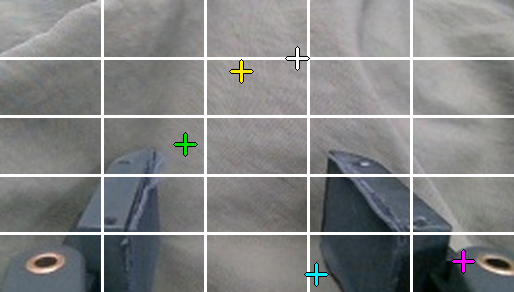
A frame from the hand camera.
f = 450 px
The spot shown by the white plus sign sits 12.8 centimetres from the camera.
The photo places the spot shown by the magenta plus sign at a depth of 7.1 centimetres.
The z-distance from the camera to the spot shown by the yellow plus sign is 12.6 centimetres.
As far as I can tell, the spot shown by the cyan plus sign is 9.7 centimetres from the camera.
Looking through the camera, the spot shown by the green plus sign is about 11.1 centimetres away.
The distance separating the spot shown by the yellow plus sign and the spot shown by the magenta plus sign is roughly 7.5 centimetres.
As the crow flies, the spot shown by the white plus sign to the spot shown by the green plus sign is 4.1 centimetres.
